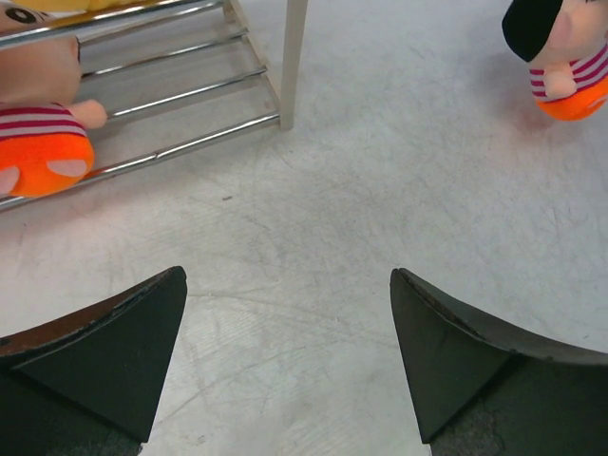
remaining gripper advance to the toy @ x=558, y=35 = 29cm
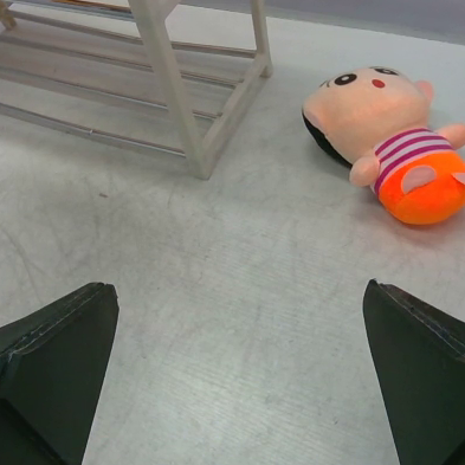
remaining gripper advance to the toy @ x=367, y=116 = 26cm
